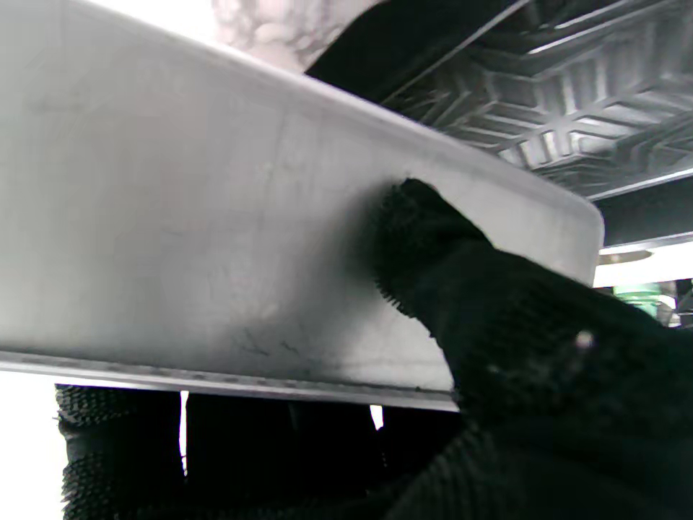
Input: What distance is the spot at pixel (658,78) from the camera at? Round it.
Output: 24 cm
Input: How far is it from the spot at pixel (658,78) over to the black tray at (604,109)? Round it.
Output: 4 cm
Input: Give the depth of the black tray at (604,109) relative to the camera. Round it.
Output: 27 cm
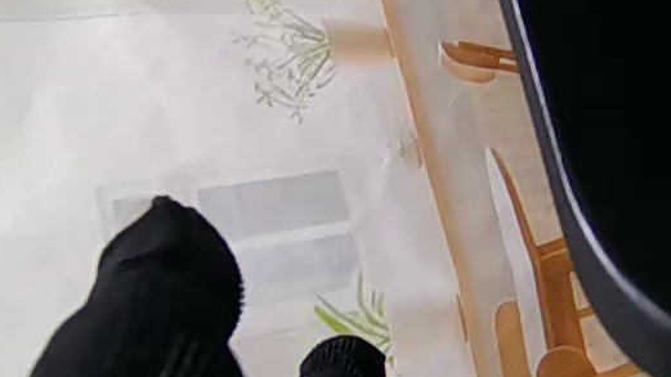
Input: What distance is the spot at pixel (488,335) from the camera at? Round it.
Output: 49 cm
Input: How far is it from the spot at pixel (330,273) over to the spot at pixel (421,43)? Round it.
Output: 19 cm
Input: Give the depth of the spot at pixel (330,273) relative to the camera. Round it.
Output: 46 cm
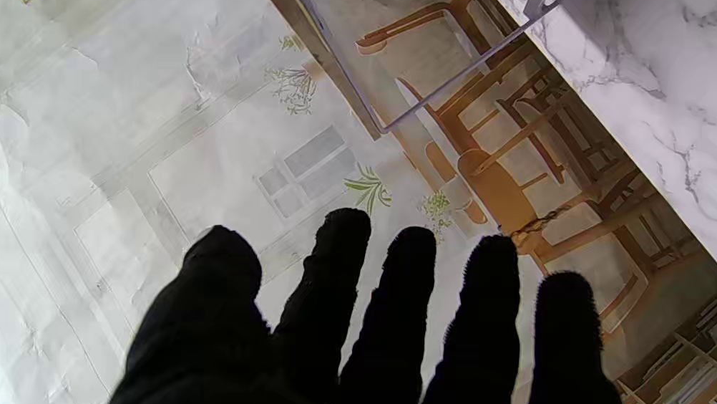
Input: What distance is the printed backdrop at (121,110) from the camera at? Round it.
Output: 67 cm
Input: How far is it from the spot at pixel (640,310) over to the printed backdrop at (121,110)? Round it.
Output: 89 cm
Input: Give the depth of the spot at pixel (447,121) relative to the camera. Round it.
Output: 60 cm
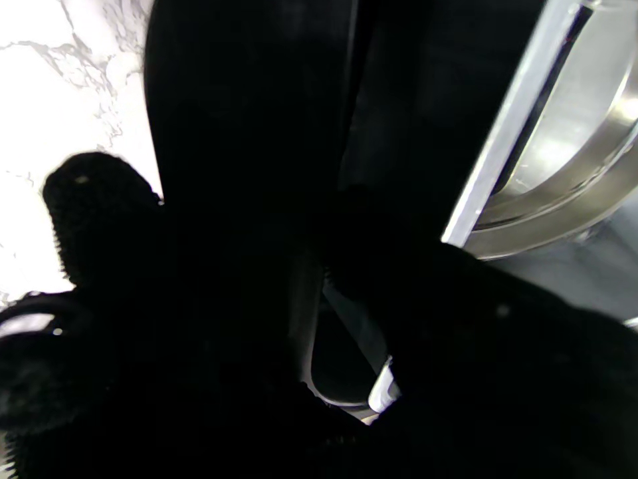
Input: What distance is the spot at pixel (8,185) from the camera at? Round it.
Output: 22 cm
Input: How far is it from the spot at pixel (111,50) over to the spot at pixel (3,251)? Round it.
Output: 18 cm
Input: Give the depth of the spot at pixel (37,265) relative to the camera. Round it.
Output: 28 cm
